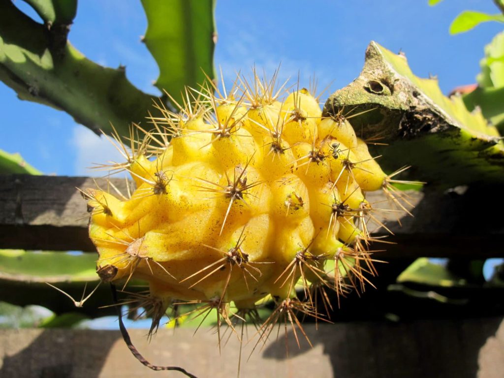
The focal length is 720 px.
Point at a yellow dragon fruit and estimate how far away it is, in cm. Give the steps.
Location: (239, 205)
Edges: (90, 228), (393, 180)
Span in pixels = √((393 - 90)² + (228 - 180)²) = 307 px
Real span ≈ 10.0 cm
Depth = focal length × real span / span in pixels = 720 × 10.0 / 307 = 23.5 cm
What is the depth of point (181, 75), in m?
0.341
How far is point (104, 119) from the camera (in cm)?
33.2
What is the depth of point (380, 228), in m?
0.309
